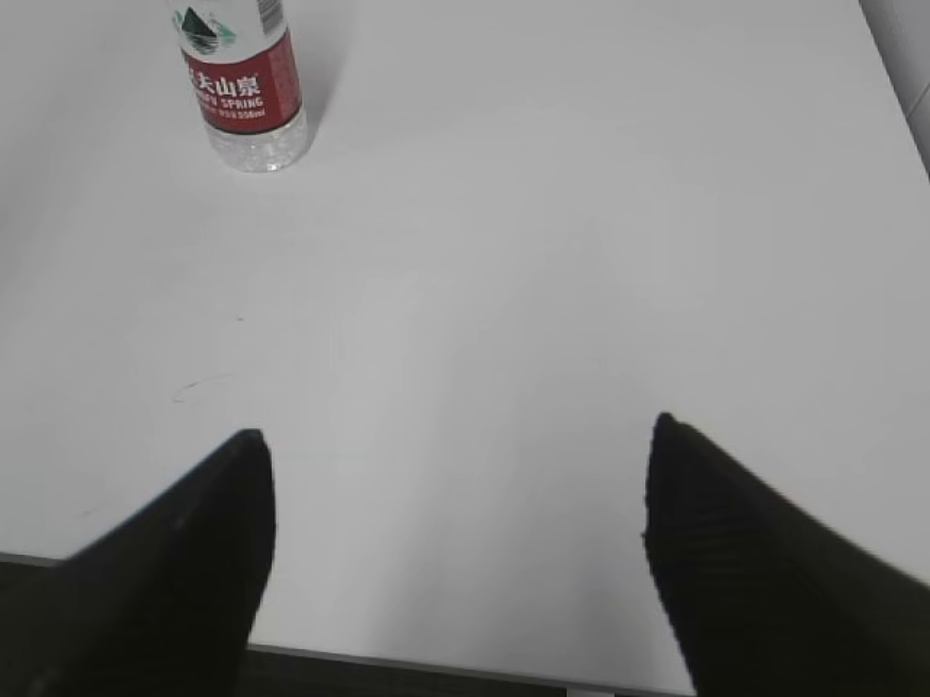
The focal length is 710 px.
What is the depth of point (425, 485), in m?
0.350
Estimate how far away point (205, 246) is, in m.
0.434
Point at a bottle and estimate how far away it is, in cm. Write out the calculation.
Position in the image: (237, 50)
Edges: (195, 92), (296, 65)
Size in the image = √((296 - 195)² + (92 - 65)²) = 105 px
Physical size ≈ 6.1 cm
Distance from the camera = focal length · physical size / size in the image = 710 · 6.1 / 105 = 41.2 cm
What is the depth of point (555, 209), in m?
0.464
